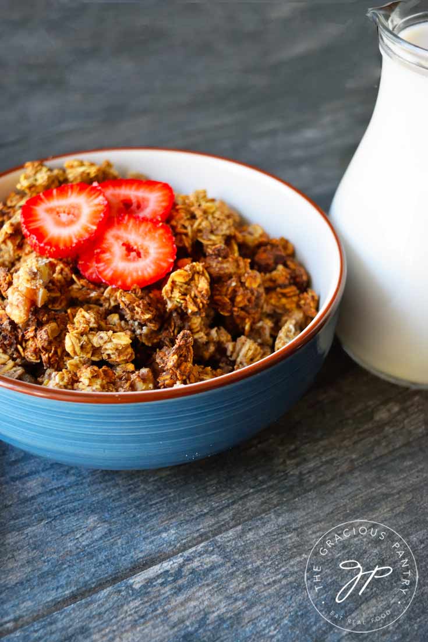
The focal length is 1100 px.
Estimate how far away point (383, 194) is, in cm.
39.1
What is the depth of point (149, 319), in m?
0.37
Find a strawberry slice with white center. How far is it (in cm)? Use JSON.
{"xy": [63, 219], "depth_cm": 38.9}
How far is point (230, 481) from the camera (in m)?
0.38
